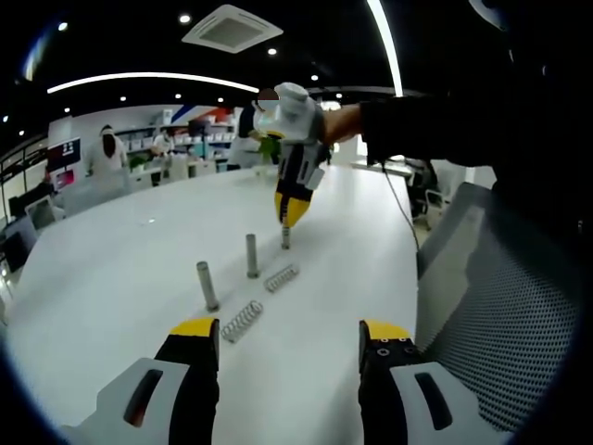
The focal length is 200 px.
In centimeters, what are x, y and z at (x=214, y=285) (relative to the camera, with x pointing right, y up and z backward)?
(-10.2, -7.1, -22.9)

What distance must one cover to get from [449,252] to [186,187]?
0.989 metres

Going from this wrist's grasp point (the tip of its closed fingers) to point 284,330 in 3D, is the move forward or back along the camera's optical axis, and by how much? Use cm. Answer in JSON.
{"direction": "forward", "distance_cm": 5.7}

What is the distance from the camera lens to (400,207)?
60.5cm

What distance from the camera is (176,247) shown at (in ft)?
1.018

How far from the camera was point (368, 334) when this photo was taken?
0.086m

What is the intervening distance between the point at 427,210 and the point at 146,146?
601.1cm

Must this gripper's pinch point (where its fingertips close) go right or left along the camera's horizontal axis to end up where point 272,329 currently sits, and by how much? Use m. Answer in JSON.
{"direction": "left", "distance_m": 0.025}

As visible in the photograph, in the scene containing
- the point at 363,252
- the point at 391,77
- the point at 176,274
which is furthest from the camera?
the point at 391,77

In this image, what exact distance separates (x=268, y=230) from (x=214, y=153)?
15.189 feet

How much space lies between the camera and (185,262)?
0.268 meters

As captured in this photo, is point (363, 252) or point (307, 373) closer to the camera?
point (307, 373)

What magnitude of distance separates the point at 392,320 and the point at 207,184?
0.957m

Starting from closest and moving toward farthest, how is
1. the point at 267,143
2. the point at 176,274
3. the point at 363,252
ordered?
the point at 176,274
the point at 363,252
the point at 267,143

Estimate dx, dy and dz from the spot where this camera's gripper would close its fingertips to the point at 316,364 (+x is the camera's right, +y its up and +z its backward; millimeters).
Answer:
(15, -56, -21)

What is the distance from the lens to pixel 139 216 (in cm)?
45.4

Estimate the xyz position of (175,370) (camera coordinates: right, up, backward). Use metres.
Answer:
(-0.046, -0.054, -0.050)

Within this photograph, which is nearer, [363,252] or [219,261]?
[219,261]

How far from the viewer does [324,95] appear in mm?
4327

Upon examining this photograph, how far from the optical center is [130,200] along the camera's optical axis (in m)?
0.641

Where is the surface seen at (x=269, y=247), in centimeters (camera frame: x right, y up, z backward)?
(-4.3, -3.0, -32.9)

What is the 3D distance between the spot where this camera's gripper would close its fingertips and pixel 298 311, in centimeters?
8.8

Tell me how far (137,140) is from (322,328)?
513.0cm

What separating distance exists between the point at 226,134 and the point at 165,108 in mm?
1888

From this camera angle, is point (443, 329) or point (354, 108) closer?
point (443, 329)

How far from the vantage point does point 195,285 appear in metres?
0.224

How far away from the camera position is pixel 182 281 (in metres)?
0.227
